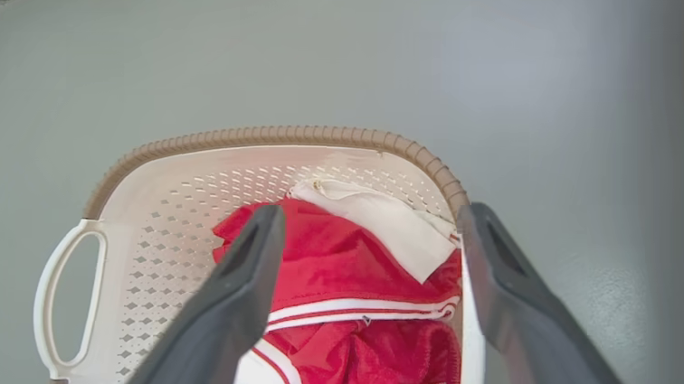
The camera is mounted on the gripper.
further back: the spot at pixel (206, 192) or the spot at pixel (267, 140) ... the spot at pixel (206, 192)
the spot at pixel (603, 218) z distance from camera ... 32.0 cm
camera-to-spot at pixel (679, 17) distance ... 32.6 cm
larger camera distance the spot at pixel (656, 239) or the spot at pixel (162, 211) ... the spot at pixel (162, 211)
